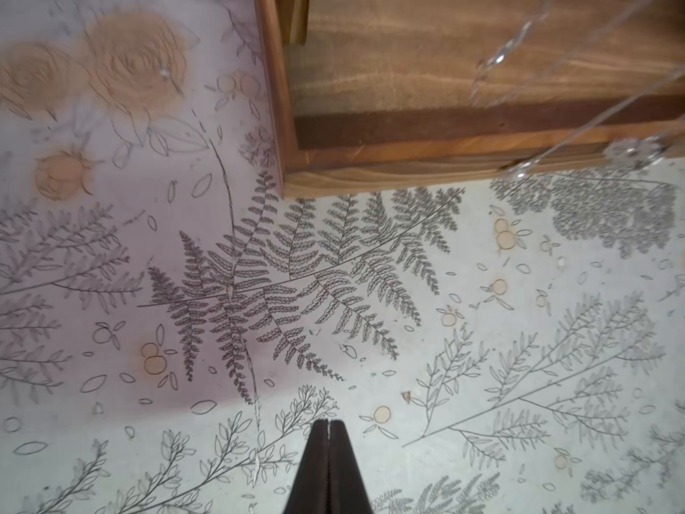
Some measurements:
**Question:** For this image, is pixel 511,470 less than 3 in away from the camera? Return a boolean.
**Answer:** false

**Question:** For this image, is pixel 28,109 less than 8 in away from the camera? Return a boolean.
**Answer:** true

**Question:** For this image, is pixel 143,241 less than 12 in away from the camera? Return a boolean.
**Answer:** true

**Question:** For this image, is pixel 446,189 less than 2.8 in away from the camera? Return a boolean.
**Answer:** false

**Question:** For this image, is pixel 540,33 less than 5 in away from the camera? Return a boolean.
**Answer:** false

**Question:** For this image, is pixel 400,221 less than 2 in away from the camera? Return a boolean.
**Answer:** false

